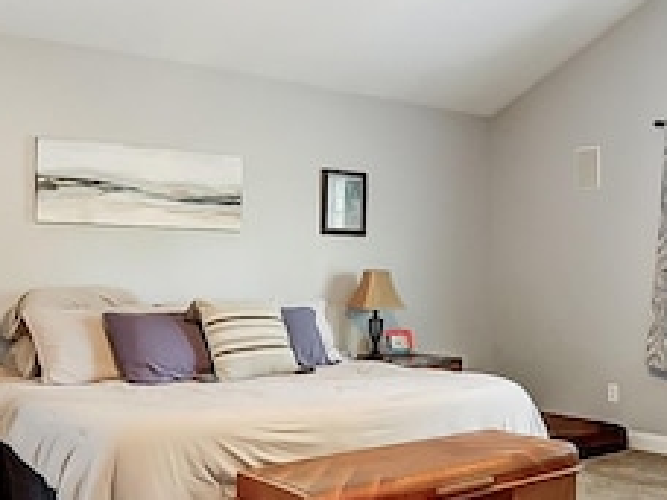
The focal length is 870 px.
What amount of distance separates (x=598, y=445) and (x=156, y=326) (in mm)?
2820

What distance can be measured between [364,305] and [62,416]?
2617 mm

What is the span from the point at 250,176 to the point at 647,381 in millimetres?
2843

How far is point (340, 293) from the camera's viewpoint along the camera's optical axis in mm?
5778

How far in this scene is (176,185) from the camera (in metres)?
5.08

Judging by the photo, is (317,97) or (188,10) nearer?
(188,10)

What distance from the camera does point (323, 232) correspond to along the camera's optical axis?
569cm

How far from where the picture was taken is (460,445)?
123 inches

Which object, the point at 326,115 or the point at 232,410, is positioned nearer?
the point at 232,410

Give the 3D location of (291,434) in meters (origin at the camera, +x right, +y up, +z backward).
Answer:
(-0.14, -0.67, -3.19)

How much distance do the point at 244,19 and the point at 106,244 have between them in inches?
56.3

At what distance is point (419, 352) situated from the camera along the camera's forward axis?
611cm

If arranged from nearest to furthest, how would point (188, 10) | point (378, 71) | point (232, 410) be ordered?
point (232, 410)
point (188, 10)
point (378, 71)

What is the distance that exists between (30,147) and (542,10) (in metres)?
3.05

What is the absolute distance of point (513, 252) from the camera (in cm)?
637

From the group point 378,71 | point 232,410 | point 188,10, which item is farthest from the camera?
point 378,71

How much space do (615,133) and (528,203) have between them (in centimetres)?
88

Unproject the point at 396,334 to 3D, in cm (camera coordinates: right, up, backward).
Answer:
(44, -57, -578)

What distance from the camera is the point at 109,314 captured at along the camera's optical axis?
4.32m

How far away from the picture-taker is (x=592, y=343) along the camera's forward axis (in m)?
5.78

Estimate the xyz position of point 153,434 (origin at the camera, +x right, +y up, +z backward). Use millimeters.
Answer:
(-576, -607, -2928)

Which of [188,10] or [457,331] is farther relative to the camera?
[457,331]

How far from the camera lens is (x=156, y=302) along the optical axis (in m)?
4.99
